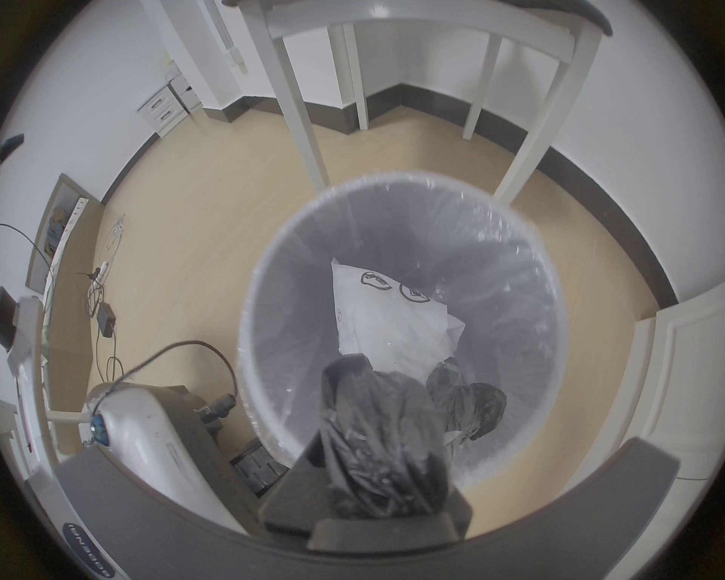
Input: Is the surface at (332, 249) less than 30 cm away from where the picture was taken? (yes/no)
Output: yes
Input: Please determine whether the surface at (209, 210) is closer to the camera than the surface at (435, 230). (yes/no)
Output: no
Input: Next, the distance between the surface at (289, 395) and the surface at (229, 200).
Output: approx. 63.5 cm
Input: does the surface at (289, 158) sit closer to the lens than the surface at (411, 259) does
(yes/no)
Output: no
